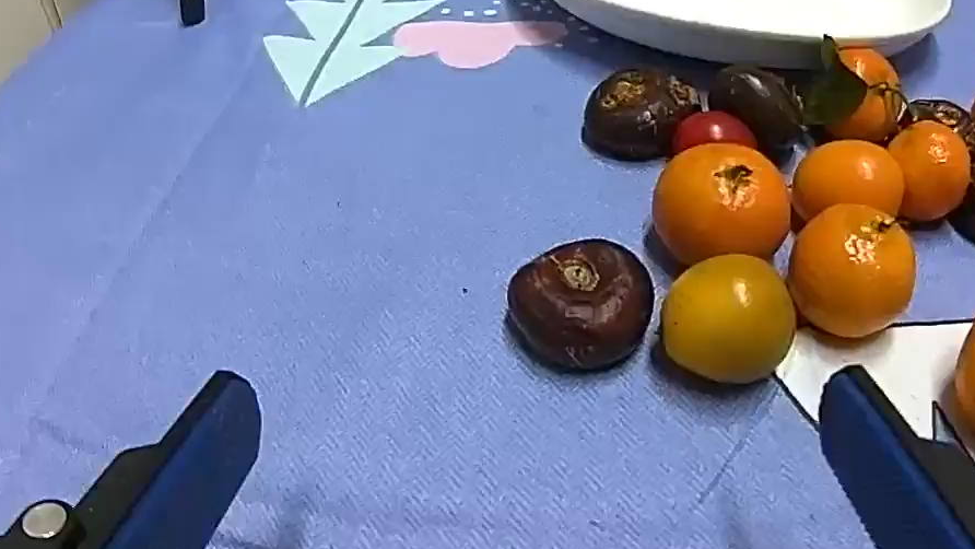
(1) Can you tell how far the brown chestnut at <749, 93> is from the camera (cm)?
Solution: About 24.2 cm.
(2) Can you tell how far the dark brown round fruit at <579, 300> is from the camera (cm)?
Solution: About 18.4 cm.
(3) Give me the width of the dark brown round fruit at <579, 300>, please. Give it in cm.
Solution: About 4.1 cm.
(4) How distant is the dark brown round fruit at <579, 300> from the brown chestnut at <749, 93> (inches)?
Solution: About 4.3 in.
